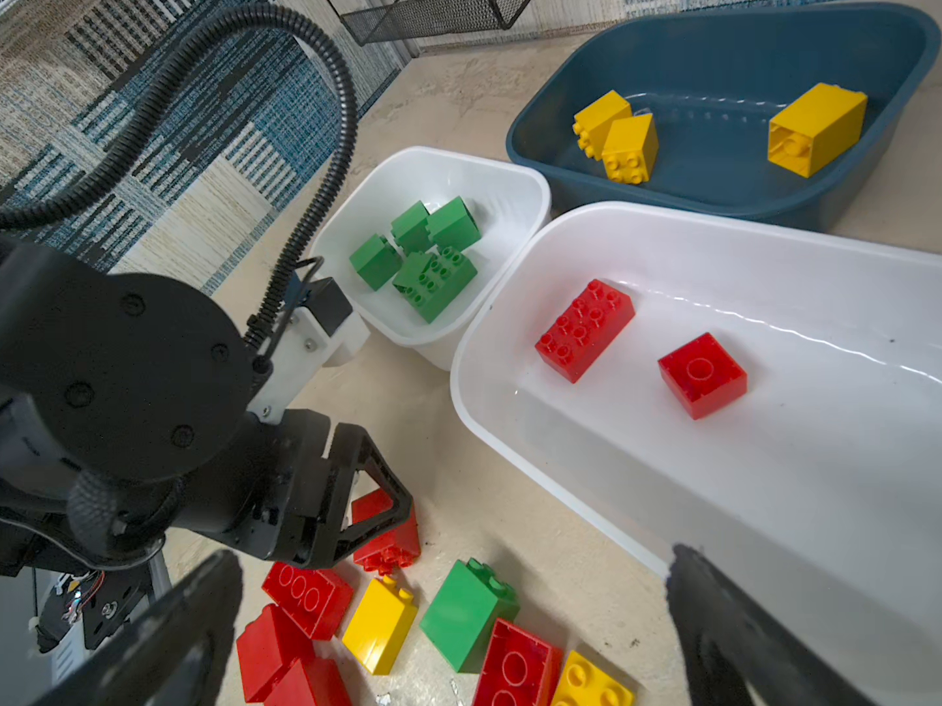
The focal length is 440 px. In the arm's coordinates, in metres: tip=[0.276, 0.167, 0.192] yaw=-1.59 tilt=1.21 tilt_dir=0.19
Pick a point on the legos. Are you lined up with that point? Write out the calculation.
Legos: at (582, 331)
Spot straight below the gripper: (624, 657)
Error right in the picture ≈ 0.019 m, ignoring height (the point only appears left of the landing spot because of the viewpoint)
Error up in the picture ≈ 0.167 m
Picture right, in the arm's axes = (cos(yaw), sin(yaw)) = (cos(-1.59), sin(-1.59)) = (-0.019, -1.000)
Picture up, in the arm's axes = (-sin(yaw), cos(yaw)) = (1.000, -0.019)
Move = error right × picture right + error up × picture up = 0.019 × (-0.019, -1.000) + 0.167 × (1.000, -0.019) = (0.167, -0.022) m
Target = tip + move = (0.276, 0.167) + (0.167, -0.022) = (0.443, 0.145) m
Length of the move = √(0.167² + (-0.022)²) = 0.168 m
Lined up (within 0.02 m)? 0.168 ≥ 0.02, so no
